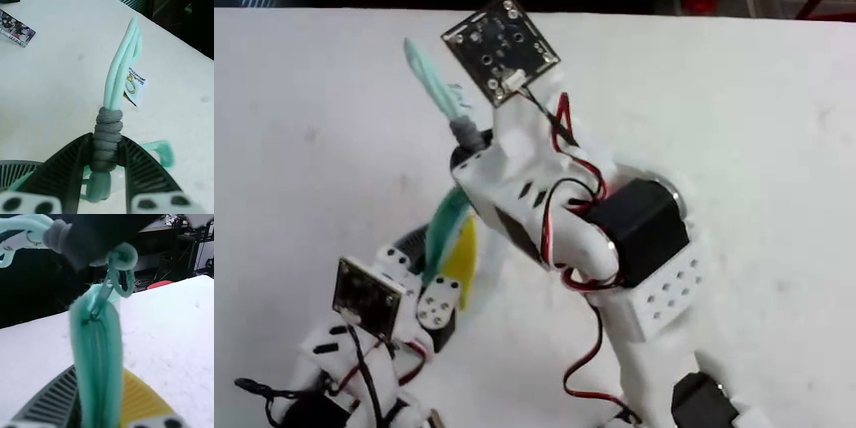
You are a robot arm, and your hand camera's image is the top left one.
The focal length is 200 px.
Could you estimate how much farther the spot at (59, 10) is from the camera than the grey knot at (106, 129)? Roughly is fine. Spell it out. Thirty-eight centimetres.
Is the spot at (119, 64) or is the spot at (195, 78) the farther one from the camera? The spot at (195, 78).
Let me know the depth of the printed card at (8, 26). Roughly is fine. Spell it out. Forty-five centimetres.
how far is it the printed card at (8, 26) to the small white tag at (135, 87)
Roughly is fine. Spell it out. Thirty-one centimetres.
